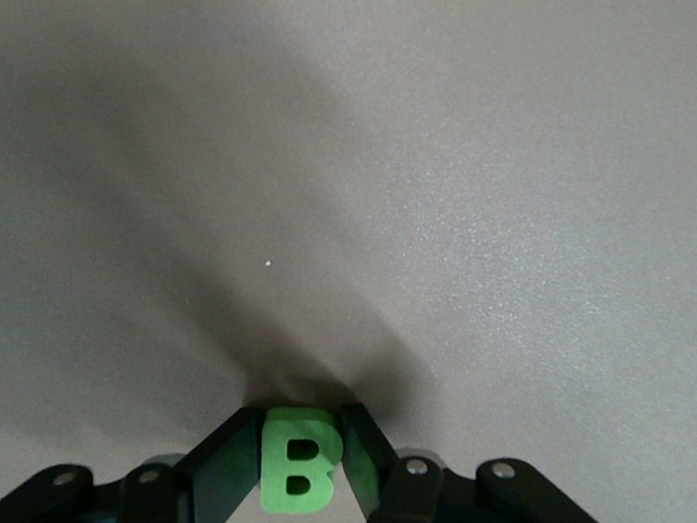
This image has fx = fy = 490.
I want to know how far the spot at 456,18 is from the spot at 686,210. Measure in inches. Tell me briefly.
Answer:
About 3.6 inches, straight-line.
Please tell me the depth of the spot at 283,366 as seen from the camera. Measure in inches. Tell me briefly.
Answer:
Approximately 5.9 inches.
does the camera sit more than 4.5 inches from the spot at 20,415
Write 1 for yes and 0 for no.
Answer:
1
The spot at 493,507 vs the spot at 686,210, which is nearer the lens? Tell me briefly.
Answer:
The nearer one is the spot at 493,507.
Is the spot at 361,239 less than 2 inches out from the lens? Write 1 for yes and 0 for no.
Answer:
0
